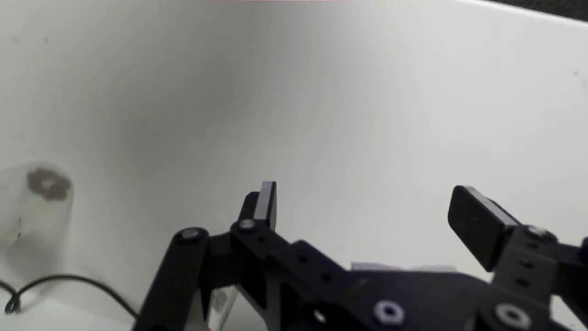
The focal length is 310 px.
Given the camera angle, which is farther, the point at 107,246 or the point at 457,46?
the point at 107,246

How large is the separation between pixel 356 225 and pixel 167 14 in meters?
0.313

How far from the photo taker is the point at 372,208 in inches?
14.44

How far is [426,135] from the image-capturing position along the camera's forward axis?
0.325 meters

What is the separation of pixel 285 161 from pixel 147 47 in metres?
0.195

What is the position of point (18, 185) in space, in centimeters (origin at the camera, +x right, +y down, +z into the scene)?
(-38.9, 2.9, 45.3)

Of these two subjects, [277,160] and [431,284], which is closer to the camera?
[431,284]

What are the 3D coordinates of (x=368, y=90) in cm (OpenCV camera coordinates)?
(8.0, -7.5, 31.9)

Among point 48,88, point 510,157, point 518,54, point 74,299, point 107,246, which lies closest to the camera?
point 518,54

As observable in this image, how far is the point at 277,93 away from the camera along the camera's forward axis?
0.336 m

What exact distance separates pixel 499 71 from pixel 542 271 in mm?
267

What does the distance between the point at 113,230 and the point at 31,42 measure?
10.15 inches

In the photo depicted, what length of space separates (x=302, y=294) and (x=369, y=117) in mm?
272

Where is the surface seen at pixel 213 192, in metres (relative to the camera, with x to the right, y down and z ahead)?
(-0.096, 0.035, 0.399)

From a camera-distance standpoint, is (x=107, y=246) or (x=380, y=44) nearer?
(x=380, y=44)

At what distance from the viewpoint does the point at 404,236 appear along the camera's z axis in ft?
1.226

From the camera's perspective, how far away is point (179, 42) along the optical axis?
33.5 centimetres

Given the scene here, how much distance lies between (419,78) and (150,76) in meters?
0.287

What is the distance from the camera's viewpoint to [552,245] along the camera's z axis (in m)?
0.107

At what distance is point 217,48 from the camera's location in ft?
1.081

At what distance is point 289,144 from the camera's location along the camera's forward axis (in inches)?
13.99

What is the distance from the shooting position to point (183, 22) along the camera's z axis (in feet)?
1.069

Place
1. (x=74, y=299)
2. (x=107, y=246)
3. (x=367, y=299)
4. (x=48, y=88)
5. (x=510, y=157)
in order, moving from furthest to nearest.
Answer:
(x=74, y=299) → (x=107, y=246) → (x=48, y=88) → (x=510, y=157) → (x=367, y=299)
